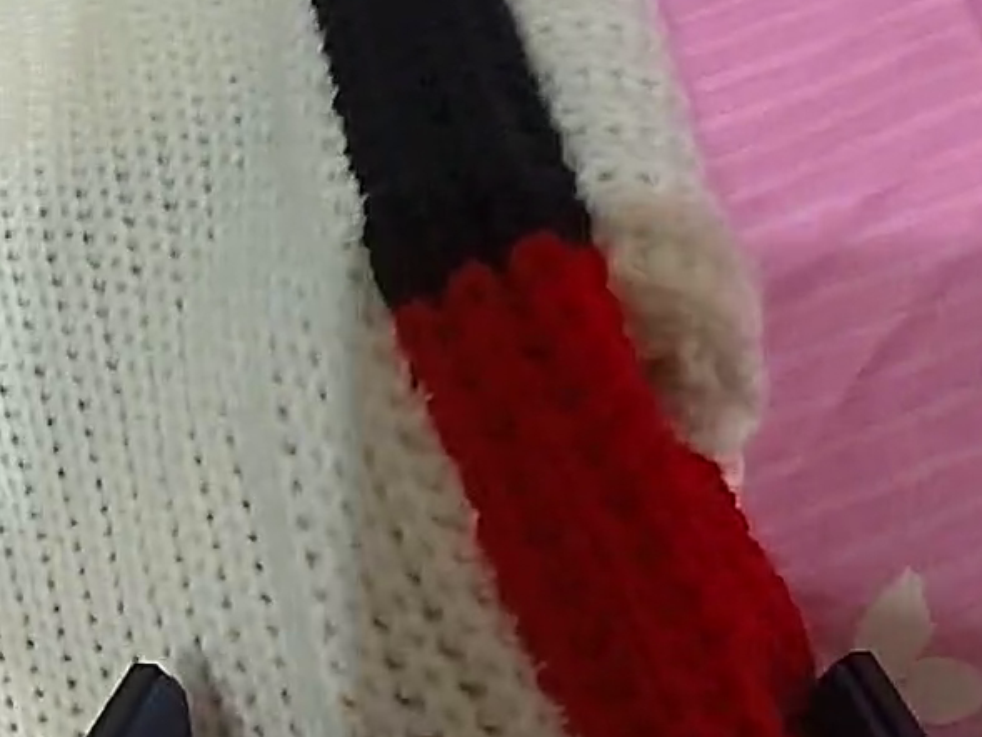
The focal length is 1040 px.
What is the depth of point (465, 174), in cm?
12.2
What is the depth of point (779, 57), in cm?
14.0
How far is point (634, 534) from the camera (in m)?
0.108
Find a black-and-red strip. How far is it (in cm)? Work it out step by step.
Location: (577, 467)
Edges: (474, 517), (674, 421)
Size in pixels = sqrt((674 - 474)^2 + (517 - 421)^2) = 222 px
Physical size: about 2.4 cm
Distance = focal length * physical size / size in pixels = 1040 * 2.4 / 222 = 11.2 cm
